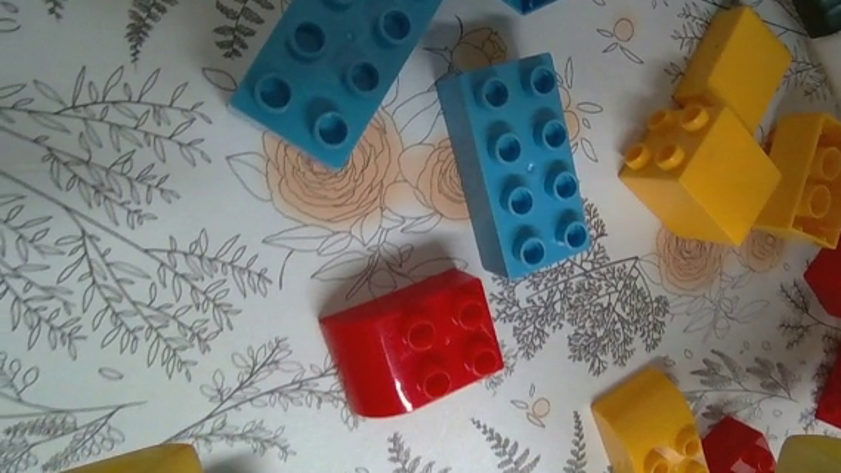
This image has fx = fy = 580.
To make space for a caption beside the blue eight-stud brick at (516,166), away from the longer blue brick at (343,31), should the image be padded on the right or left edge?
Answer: Right.
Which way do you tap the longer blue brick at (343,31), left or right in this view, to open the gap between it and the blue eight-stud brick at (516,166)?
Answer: Left.
